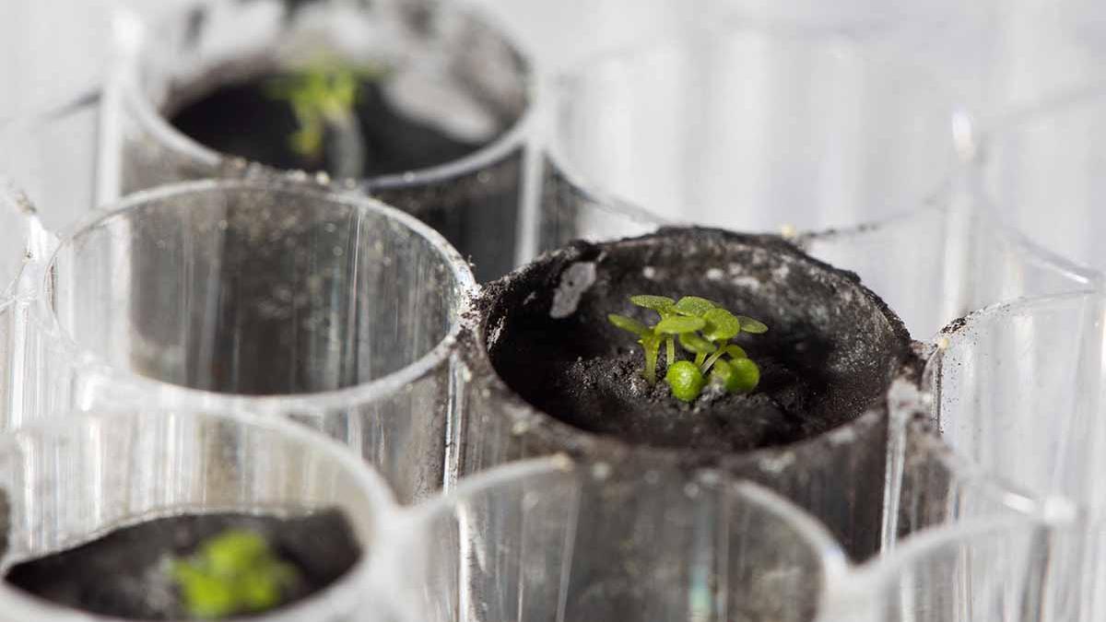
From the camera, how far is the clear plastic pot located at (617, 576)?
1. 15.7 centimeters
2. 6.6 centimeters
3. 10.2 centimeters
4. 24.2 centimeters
2

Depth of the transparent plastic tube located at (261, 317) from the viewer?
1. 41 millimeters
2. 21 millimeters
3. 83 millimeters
3

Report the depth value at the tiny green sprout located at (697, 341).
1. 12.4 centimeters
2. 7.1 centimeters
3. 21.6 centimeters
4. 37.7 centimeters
2

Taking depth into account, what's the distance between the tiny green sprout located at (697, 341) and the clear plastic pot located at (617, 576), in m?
0.008 meters.

